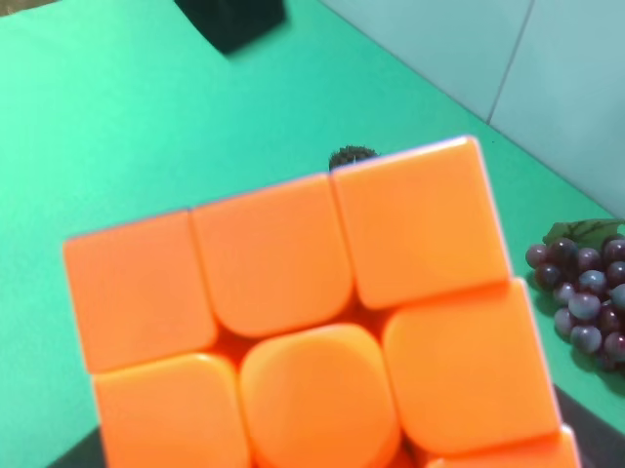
The 3D distance between pixel 52,214 and pixel 596,174 comes to 15.4 inches.
The estimated depth of pixel 144,169 from the camera is 17.5 inches.
The z-distance from the camera to pixel 596,174 is 17.3 inches.
In this image, the depth of pixel 397,140 is roughly 19.0 inches.
Between pixel 54,350 and pixel 397,140, the distance is 11.7 inches.
From the camera's viewpoint, the closer of pixel 615,324 and pixel 52,214 is pixel 615,324.
